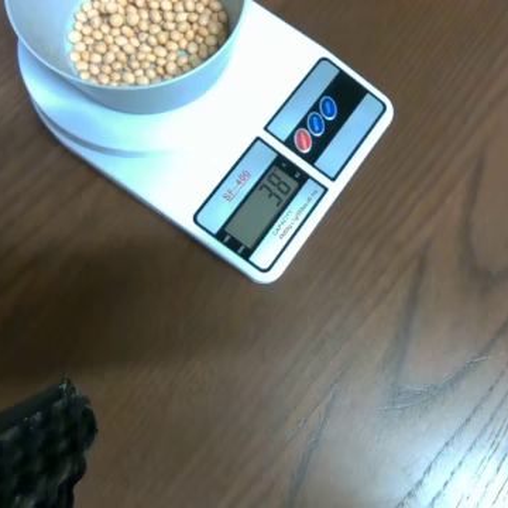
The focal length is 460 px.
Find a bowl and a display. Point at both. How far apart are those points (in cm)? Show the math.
Bowl: at (48, 27), depth ≈ 24.1 cm
Display: at (277, 188), depth ≈ 28.3 cm
Difference in the image plane ≈ 14.3 cm
Depth difference = 28.3 - 24.1 = 4.2 cm
Distance = √(difference in the image plane² + depth difference²) = √(14.3² + 4.2²) = 14.9 cm
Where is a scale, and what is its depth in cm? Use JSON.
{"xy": [240, 162], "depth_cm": 28.0}
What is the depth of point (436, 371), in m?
0.29
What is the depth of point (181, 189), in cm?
27.1
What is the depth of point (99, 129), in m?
0.26
